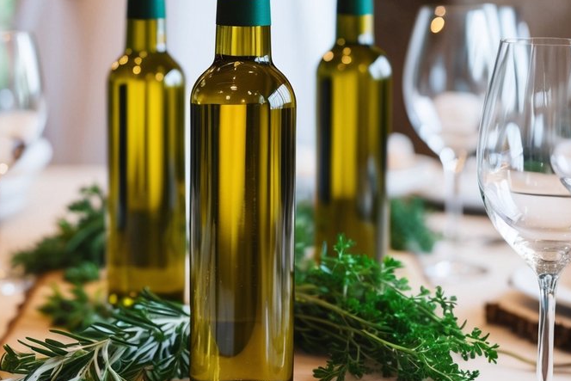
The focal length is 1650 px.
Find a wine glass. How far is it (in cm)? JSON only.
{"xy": [450, 102], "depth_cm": 121.6}
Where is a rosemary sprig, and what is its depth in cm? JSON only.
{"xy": [82, 380], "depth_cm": 83.7}
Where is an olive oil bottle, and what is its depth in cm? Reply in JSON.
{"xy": [241, 180], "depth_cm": 86.4}
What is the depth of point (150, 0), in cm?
104.2
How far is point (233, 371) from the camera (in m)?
0.86
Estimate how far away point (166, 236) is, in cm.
103.5
